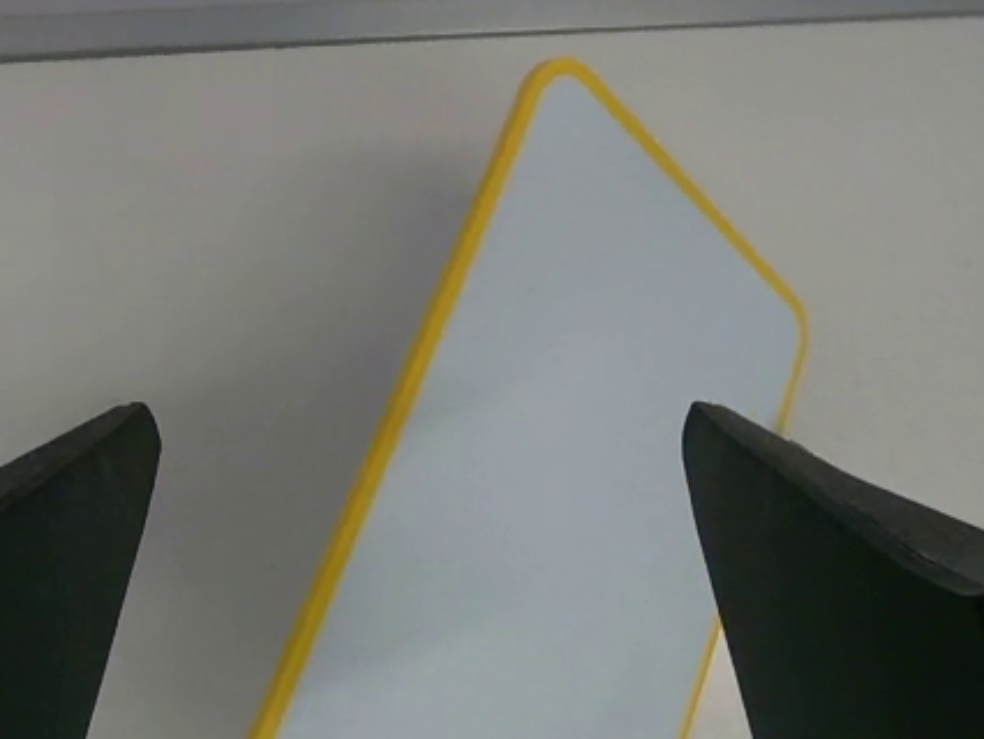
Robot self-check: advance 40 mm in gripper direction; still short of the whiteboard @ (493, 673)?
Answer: No
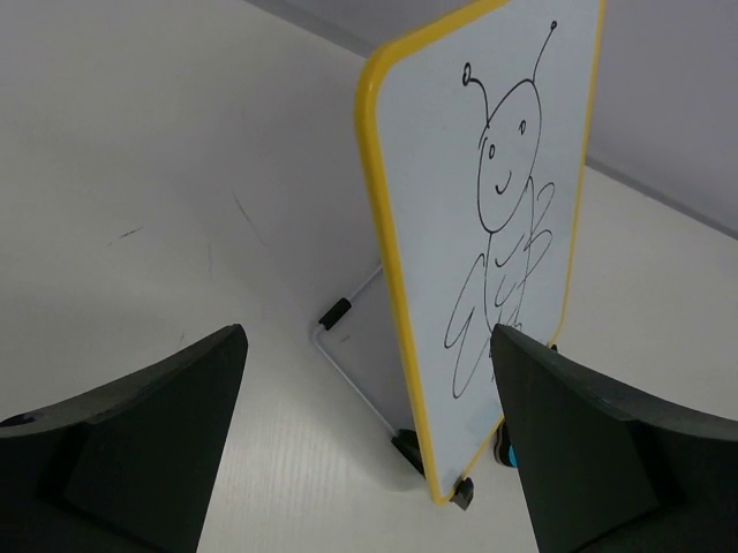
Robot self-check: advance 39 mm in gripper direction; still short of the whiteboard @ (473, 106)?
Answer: Yes
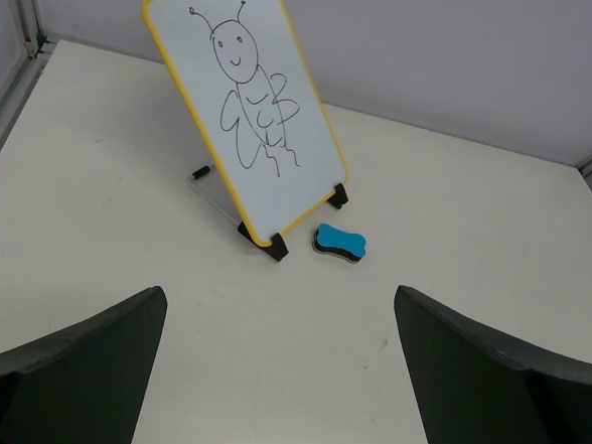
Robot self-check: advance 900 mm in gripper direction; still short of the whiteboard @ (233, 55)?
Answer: No
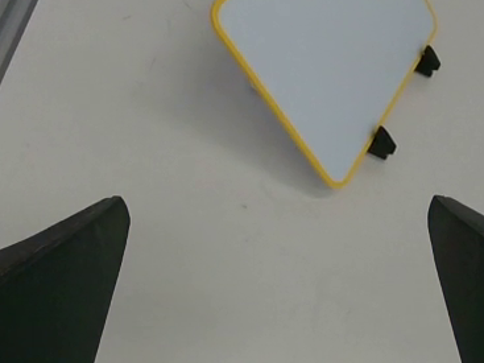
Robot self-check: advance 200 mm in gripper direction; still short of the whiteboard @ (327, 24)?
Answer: Yes
